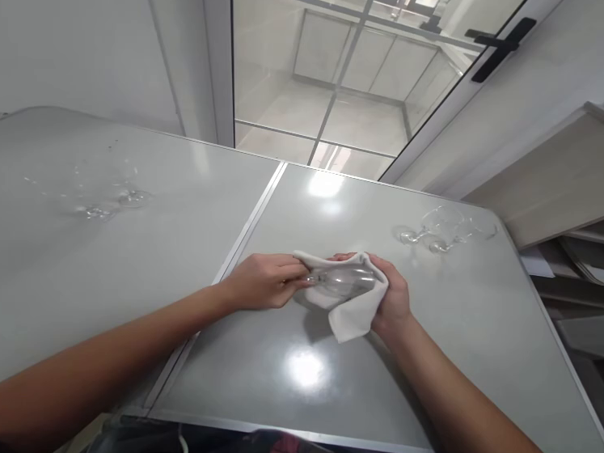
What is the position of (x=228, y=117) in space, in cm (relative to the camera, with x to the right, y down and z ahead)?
(-27.7, -55.2, 91.9)

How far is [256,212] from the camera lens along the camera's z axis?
52.1 cm

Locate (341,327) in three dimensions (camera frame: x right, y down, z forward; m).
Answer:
(0.050, 0.161, 0.323)

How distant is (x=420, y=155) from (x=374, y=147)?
1145 millimetres

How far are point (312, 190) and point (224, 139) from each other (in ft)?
8.030

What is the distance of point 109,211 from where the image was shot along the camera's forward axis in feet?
1.526

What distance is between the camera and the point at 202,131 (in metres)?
0.939

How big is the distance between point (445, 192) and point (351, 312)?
668 mm

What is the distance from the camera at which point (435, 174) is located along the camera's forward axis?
812mm

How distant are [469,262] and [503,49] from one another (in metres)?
0.709

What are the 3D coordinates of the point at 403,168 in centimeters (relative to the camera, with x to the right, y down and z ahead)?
(41.7, -31.6, 97.2)

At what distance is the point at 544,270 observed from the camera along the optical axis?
0.740m

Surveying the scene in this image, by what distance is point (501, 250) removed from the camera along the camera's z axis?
54.0 cm

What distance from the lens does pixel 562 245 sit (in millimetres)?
771

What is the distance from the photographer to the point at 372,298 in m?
0.327

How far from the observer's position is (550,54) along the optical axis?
19.12 inches
